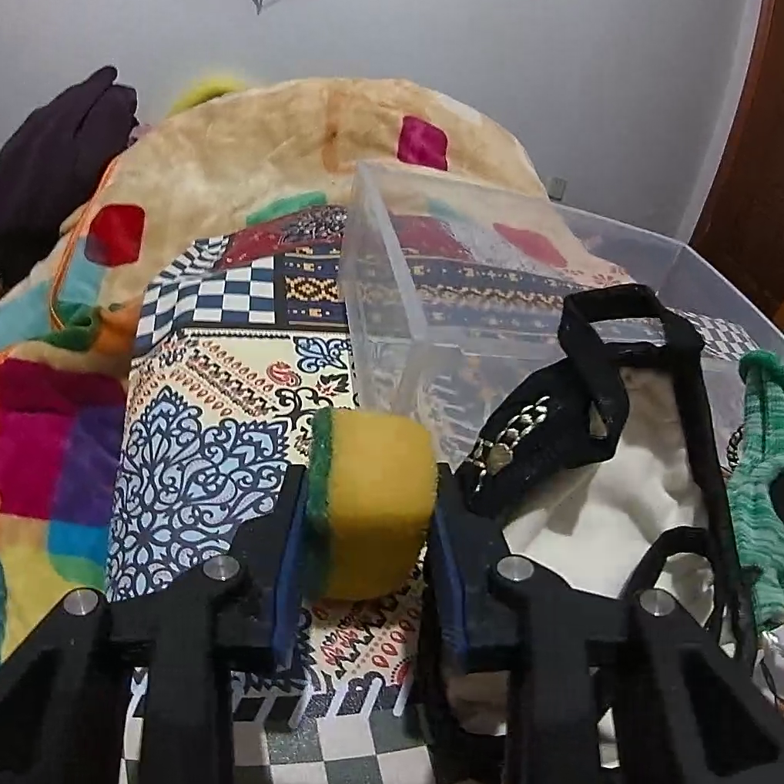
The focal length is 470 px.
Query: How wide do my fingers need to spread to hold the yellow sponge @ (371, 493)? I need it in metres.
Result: About 0.027 m
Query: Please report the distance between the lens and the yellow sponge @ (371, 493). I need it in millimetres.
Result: About 99 mm
